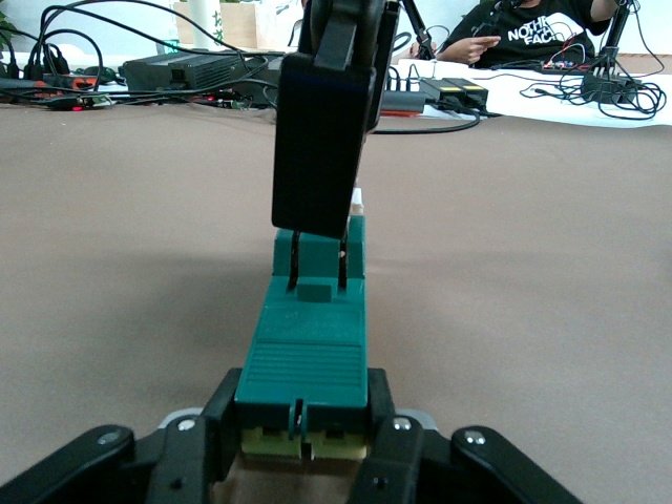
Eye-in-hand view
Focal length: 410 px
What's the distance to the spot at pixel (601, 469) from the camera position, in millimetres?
140 mm

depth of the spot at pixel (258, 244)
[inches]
10.6 in

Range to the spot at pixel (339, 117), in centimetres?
12.5 cm

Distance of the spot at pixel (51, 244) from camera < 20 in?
yes

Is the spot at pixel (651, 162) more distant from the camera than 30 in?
no

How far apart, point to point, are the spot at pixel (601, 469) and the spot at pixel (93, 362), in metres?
0.204 m

